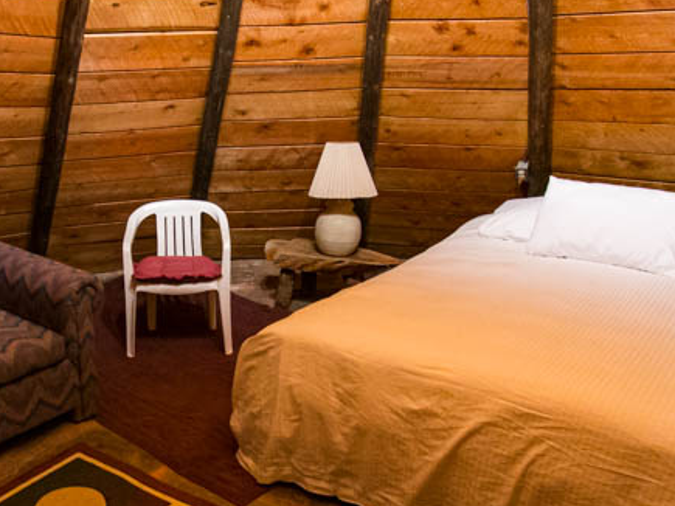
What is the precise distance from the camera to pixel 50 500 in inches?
79.5

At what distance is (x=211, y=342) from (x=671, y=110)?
219 centimetres

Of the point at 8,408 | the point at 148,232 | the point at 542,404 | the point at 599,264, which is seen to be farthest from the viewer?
the point at 148,232

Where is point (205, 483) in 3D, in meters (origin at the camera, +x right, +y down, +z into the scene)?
(-0.42, 0.74, 2.21)

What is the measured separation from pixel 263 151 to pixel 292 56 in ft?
1.79

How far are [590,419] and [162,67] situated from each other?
7.86 ft

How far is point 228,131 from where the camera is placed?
3.68 meters

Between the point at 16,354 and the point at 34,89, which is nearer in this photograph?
the point at 16,354

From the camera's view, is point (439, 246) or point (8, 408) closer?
point (8, 408)

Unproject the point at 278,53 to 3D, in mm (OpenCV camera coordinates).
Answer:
(-295, -923, 3456)

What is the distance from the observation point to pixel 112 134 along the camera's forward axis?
338cm

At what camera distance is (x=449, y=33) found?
3.46 m

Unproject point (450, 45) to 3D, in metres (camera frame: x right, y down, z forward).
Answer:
(0.48, -0.92, 3.50)

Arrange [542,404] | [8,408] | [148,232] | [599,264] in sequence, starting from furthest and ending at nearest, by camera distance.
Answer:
[148,232] → [599,264] → [8,408] → [542,404]

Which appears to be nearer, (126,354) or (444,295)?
(444,295)

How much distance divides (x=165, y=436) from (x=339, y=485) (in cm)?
70

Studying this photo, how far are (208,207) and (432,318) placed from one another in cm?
138

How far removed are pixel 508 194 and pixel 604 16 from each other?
0.99m

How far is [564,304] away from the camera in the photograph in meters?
2.45

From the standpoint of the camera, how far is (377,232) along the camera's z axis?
14.2 ft

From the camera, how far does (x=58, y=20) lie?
2.87 metres

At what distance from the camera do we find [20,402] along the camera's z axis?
225cm

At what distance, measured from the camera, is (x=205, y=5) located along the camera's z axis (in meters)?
3.18
